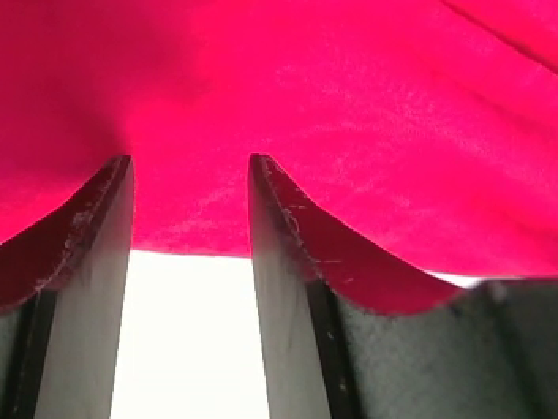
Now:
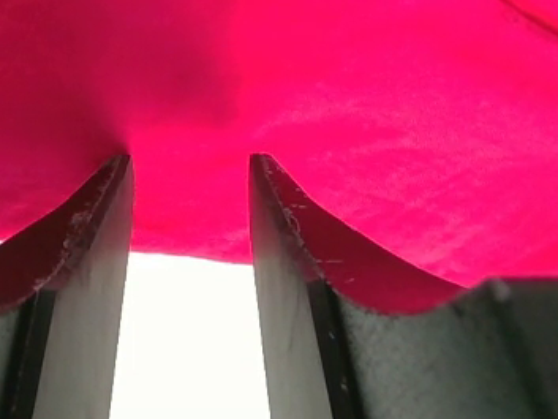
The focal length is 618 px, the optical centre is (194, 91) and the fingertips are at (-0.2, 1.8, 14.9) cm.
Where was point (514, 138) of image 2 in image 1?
[450, 122]
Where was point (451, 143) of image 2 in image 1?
[391, 125]
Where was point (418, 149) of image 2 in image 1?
[358, 132]
